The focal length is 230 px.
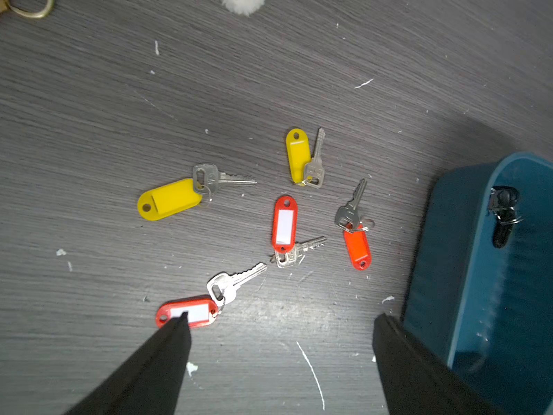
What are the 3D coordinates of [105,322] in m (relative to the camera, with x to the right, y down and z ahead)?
(-0.133, 0.083, 0.182)

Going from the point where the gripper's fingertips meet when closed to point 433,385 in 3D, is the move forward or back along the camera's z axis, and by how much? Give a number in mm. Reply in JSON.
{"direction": "back", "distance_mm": 34}

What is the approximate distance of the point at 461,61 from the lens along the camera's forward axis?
0.855ft

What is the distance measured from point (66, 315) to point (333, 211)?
0.232m

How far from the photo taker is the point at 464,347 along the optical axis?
0.290 meters

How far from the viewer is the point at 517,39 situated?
283 mm

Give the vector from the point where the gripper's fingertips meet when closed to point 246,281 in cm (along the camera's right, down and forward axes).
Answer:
(-2.7, 1.4, 11.4)

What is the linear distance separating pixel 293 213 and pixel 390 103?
150 mm

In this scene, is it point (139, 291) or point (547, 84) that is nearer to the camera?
point (139, 291)

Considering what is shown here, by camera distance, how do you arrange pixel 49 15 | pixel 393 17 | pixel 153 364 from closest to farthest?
1. pixel 153 364
2. pixel 49 15
3. pixel 393 17

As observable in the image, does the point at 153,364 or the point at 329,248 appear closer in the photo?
the point at 153,364

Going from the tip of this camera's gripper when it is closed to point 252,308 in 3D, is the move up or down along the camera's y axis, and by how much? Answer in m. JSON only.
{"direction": "down", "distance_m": 0.038}

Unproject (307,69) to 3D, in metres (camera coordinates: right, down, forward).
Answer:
(0.029, -0.120, 0.212)

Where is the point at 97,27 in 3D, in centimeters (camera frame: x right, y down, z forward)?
(-13.1, -12.4, 16.6)

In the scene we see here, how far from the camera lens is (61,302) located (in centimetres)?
17.3

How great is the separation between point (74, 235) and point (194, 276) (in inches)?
3.62

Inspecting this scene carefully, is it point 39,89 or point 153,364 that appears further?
point 39,89

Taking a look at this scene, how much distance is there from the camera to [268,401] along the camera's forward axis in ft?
0.739

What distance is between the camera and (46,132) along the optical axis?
163mm

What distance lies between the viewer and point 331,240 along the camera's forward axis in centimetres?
23.2

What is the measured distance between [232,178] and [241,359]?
0.154m

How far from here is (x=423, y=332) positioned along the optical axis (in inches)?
9.13

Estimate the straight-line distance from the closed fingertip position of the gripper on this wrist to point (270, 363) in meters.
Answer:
0.155

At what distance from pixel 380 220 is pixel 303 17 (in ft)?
0.653

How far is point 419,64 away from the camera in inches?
9.66

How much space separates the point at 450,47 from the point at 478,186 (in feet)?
0.518

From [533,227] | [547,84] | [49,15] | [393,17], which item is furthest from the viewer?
[547,84]
